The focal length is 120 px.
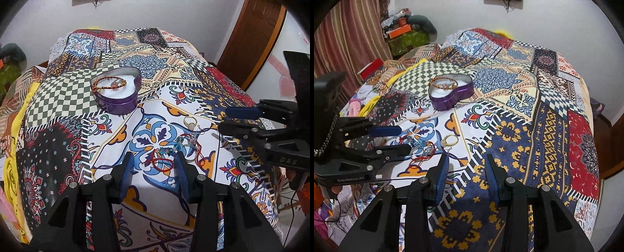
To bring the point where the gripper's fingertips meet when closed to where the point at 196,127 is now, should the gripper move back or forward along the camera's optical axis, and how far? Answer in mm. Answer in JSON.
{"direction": "forward", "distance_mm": 25}

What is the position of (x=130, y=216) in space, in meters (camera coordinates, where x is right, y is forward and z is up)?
(-0.022, 0.081, -0.082)

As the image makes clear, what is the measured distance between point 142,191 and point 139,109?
5.10 inches

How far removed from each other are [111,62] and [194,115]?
0.309 m

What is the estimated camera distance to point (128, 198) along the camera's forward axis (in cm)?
9.5

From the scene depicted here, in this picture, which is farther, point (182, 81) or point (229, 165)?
point (182, 81)

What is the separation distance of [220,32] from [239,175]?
86.25 inches

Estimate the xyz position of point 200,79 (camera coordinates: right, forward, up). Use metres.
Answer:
(0.110, 0.263, 0.111)

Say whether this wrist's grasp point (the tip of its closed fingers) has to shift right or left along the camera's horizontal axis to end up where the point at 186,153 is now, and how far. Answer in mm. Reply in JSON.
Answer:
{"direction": "right", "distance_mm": 35}

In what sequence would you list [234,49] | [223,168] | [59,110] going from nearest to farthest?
[223,168]
[59,110]
[234,49]

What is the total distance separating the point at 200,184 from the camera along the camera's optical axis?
0.069 metres

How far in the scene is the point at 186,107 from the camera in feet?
0.587

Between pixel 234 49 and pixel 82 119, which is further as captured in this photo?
pixel 234 49

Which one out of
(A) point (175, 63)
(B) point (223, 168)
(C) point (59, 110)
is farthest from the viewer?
(A) point (175, 63)

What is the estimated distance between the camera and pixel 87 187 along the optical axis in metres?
0.066

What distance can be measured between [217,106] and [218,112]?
14mm

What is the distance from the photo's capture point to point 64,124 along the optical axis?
159mm

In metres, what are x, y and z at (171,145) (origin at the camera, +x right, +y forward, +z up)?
(0.018, 0.133, -0.023)

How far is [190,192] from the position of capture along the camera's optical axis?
6.7cm

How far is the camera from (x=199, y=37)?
133.1 centimetres

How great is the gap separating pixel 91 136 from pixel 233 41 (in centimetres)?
223.0

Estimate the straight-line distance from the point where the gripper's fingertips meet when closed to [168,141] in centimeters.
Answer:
2.3

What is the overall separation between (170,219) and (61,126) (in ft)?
0.669

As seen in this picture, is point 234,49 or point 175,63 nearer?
point 175,63

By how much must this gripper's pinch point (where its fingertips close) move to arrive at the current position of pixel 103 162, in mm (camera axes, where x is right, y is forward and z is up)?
(-64, 3, -12)

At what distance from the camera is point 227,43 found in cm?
138.1

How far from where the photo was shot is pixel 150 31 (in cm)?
58.1
